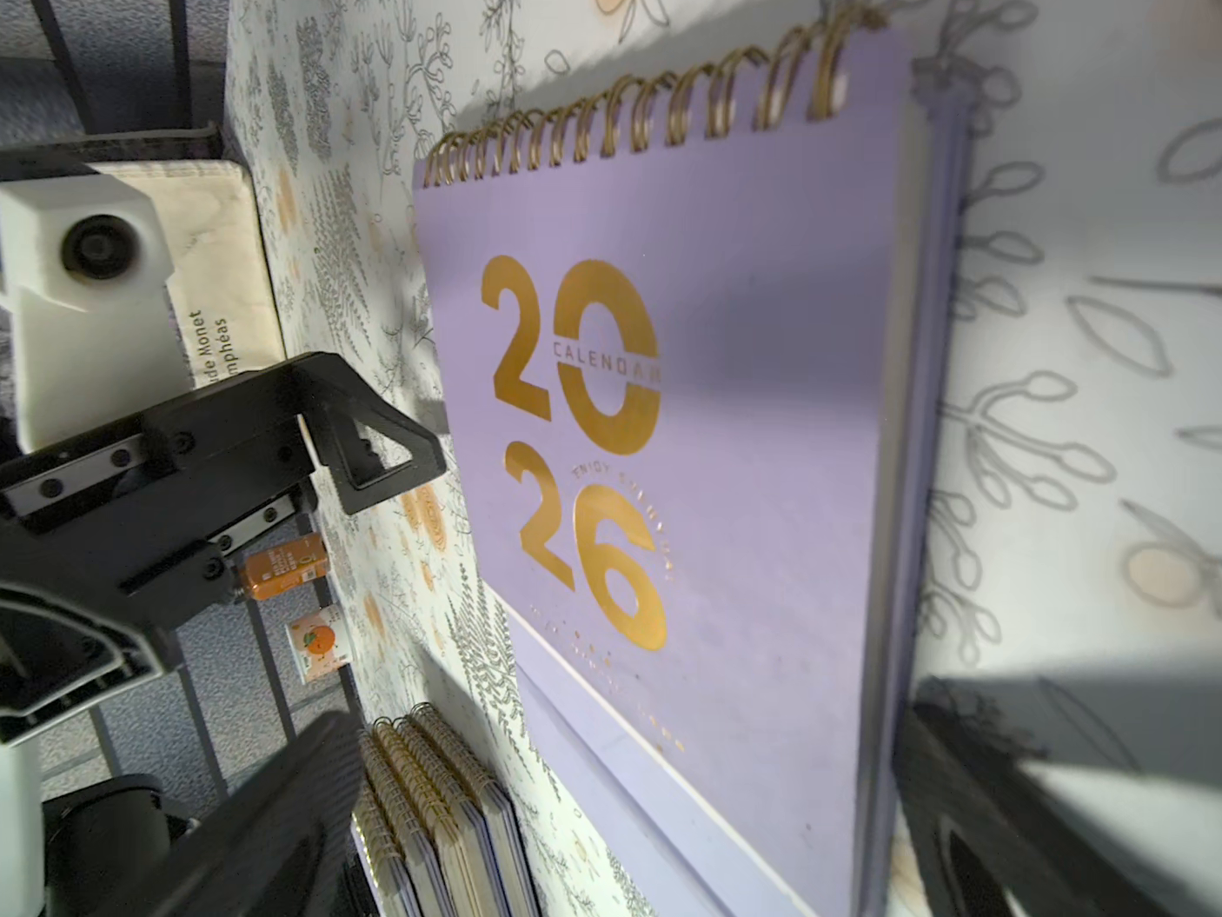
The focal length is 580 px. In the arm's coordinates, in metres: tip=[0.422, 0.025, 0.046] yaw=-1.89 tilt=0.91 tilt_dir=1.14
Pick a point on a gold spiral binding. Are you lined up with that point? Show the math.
Gold spiral binding: at (454, 162)
Going straight down, the gripper lands at: (740, 659)
Offset right in the picture ≈ -0.100 m
Offset up in the picture ≈ 0.082 m
Picture right, in the arm's axes = (cos(yaw), sin(yaw)) = (cos(-1.89), sin(-1.89)) = (-0.314, -0.949)
Picture up, in the arm's axes = (-sin(yaw), cos(yaw)) = (0.949, -0.314)
Move = offset right * picture right + offset up * picture up = -0.100 * (-0.314, -0.949) + 0.082 * (0.949, -0.314) = (0.109, 0.069) m
Goal = tip + move = (0.422, 0.025) + (0.109, 0.069) = (0.531, 0.094) m
Distance to move = sqrt(0.109^2 + 0.069^2) = 0.129 m
Lined up (within 0.02 m)? 0.129 >= 0.02, so no
